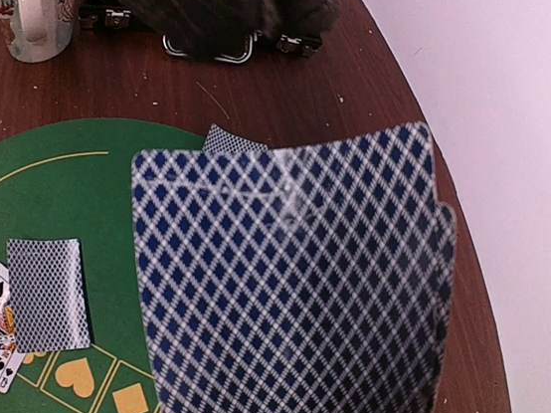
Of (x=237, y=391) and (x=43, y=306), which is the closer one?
(x=237, y=391)

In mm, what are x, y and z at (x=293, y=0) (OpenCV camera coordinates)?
(5, -59, 84)

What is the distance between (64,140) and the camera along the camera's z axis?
25.5cm

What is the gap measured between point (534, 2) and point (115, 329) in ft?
2.019

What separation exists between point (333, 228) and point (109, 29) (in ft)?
1.229

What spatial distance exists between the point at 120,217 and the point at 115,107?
10.9cm

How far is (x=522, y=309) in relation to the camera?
0.390m

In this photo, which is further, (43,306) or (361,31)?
(361,31)

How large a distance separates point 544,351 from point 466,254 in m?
0.203

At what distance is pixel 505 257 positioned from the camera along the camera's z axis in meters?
0.414

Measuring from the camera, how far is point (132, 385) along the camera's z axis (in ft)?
0.714

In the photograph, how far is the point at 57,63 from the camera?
0.273 m

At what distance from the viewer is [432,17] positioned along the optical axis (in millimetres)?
462

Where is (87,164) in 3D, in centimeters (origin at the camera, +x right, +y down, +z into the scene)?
(-16.2, -3.6, 25.9)

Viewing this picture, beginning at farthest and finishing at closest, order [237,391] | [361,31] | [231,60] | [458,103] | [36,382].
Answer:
1. [361,31]
2. [458,103]
3. [231,60]
4. [36,382]
5. [237,391]

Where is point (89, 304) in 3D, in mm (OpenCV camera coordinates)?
(-143, 74, 225)

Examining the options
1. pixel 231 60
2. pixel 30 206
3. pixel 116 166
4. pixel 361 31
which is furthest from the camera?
pixel 361 31

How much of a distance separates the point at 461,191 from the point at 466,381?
0.284 metres

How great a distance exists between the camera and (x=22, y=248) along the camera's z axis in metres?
0.213

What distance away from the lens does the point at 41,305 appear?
0.206 m

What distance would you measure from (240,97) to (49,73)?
207 mm

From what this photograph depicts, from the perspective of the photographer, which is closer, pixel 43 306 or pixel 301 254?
pixel 301 254

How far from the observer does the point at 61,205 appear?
0.781ft
